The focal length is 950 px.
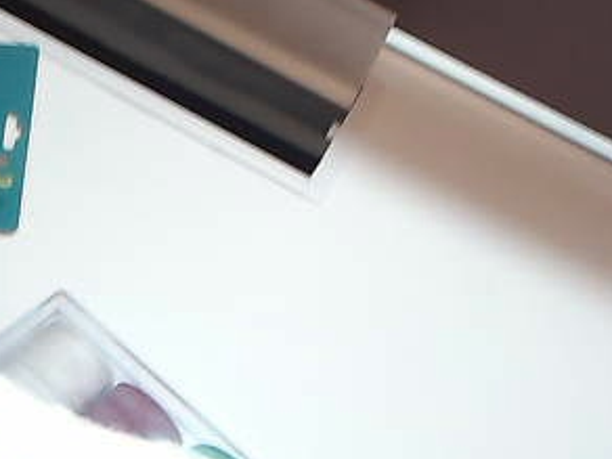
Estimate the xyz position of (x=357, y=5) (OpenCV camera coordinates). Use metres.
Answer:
(0.030, -0.133, 0.562)

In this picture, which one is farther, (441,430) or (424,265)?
(424,265)

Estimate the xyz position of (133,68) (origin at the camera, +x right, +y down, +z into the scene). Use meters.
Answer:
(-0.100, -0.094, 0.548)

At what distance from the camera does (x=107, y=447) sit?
1.220ft

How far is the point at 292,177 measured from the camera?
1.752 feet

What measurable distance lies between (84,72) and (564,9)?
0.908 feet

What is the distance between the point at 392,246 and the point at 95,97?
18.5 cm

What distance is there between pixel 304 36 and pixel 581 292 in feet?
0.735

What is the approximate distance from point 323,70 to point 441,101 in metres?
0.081

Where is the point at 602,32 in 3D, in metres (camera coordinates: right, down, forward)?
(0.170, -0.113, 0.551)

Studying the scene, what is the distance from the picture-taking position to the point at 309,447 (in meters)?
0.439

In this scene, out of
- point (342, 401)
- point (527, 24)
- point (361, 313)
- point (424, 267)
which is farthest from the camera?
point (527, 24)

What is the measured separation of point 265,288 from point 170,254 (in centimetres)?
5.1

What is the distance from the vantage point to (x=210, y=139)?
532mm

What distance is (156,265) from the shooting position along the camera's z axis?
1.550 feet

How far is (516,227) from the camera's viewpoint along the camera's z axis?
1.860 feet

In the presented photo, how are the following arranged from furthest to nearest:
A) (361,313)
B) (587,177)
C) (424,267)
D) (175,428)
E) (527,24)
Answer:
(587,177) > (527,24) > (424,267) > (361,313) > (175,428)

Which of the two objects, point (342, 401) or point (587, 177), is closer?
point (342, 401)

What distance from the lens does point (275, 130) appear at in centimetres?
55.2

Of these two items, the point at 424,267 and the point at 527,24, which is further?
the point at 527,24

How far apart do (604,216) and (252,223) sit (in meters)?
0.231

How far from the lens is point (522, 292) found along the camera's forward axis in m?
0.537

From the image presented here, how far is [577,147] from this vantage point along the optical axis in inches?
24.71
